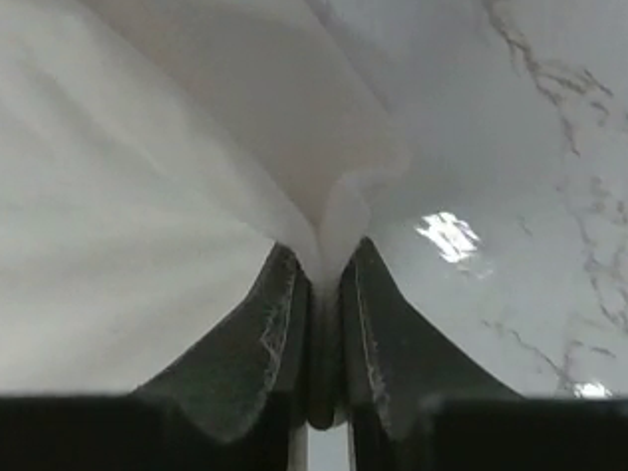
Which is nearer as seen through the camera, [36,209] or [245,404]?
[245,404]

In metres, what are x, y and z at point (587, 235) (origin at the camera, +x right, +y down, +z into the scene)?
(0.052, 0.000, 0.148)

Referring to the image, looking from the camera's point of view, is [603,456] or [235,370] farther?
[235,370]

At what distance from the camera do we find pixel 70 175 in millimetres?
162

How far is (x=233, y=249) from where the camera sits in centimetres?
16.3

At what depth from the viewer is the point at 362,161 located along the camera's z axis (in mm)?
150

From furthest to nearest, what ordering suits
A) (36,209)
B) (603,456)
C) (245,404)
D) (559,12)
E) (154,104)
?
(36,209)
(154,104)
(559,12)
(245,404)
(603,456)

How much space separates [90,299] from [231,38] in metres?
0.07

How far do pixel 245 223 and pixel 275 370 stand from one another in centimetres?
7.5

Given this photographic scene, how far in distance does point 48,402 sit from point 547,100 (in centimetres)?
11.7

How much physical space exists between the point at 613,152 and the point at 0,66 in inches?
4.64

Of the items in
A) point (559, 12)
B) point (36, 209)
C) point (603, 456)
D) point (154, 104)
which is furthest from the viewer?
point (36, 209)

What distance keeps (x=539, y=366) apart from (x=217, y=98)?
88mm

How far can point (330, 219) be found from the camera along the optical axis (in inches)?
5.98

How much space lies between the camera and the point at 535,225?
0.15 meters

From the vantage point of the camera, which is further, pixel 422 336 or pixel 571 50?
pixel 571 50

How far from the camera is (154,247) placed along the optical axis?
0.552 feet

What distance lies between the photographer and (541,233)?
5.92 inches

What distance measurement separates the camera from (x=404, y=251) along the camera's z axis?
160 millimetres

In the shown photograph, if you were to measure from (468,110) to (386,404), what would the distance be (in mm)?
80

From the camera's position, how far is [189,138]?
0.500 ft

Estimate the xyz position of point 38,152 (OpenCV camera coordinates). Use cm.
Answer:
(-5.6, -1.7, 16.0)

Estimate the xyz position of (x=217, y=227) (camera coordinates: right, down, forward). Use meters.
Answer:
(-0.020, -0.002, 0.161)
